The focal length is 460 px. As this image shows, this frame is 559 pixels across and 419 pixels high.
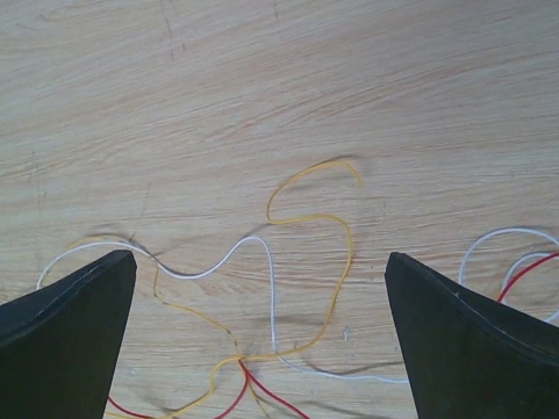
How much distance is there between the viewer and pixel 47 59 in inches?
18.26

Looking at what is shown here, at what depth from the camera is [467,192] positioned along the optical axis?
11.17 inches

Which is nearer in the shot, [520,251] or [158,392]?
[520,251]

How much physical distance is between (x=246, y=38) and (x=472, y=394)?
0.34 meters

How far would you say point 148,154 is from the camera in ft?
1.27

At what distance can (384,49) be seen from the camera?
1.059 feet

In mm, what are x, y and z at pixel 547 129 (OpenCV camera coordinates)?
(160, -48, 272)

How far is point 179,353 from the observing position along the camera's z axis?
341 millimetres

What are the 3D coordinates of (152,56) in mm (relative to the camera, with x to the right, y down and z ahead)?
(-114, -138, 407)

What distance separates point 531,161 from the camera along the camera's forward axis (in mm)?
272

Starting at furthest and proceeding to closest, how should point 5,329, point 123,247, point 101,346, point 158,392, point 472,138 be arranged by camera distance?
point 123,247 → point 158,392 → point 472,138 → point 101,346 → point 5,329

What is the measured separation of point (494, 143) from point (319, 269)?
0.450 feet

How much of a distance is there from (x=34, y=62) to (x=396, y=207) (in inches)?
15.99

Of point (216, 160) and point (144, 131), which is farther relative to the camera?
point (144, 131)

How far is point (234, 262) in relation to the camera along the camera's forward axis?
0.34 meters

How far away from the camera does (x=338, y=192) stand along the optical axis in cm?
31.6

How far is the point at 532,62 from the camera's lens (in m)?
0.28

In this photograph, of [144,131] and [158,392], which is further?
[144,131]

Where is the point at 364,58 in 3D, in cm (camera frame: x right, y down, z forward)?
(6.1, -10.8, 32.7)

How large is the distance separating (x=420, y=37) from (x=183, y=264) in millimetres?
239

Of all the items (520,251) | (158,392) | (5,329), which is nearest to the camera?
(5,329)

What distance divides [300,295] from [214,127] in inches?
5.97

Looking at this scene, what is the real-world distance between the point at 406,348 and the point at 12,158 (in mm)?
458
